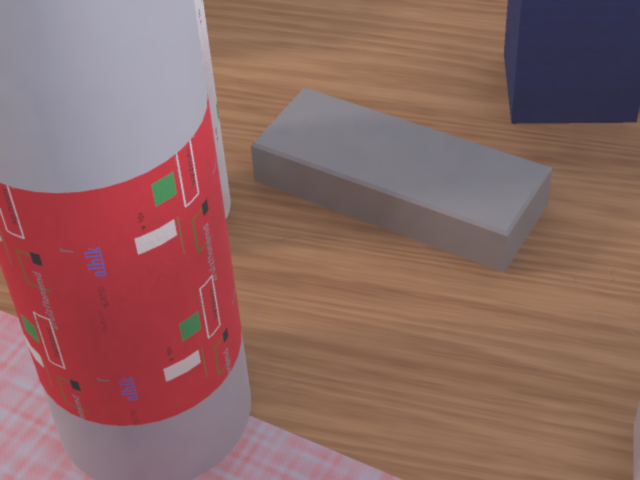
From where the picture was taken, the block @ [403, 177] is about 52.5 centimetres away.
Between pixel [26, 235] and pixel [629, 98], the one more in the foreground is pixel [26, 235].
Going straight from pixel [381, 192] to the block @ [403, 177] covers 1.2 centimetres.
